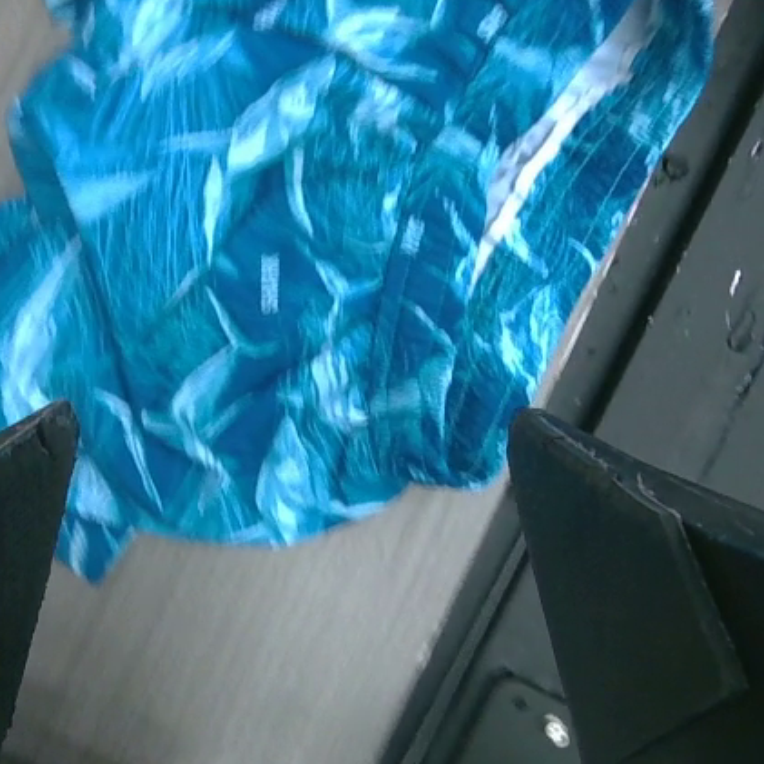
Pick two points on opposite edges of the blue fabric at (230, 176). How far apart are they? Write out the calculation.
Actual span: about 26.7 cm
Edge pixels: (17, 105), (578, 293)
Span in the image = sqrt((578 - 17)^2 + (293 - 105)^2) = 592 px
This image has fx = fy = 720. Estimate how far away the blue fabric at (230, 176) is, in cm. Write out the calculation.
Distance from the camera = focal length * actual span / span in the image = 720 * 26.7 / 592 = 32.5 cm
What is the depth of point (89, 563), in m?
0.357
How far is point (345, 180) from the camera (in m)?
0.340
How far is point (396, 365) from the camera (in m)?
0.330
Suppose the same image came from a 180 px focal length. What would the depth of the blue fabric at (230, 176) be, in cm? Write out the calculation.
Distance from the camera = focal length * actual span / span in the image = 180 * 26.7 / 592 = 8.1 cm
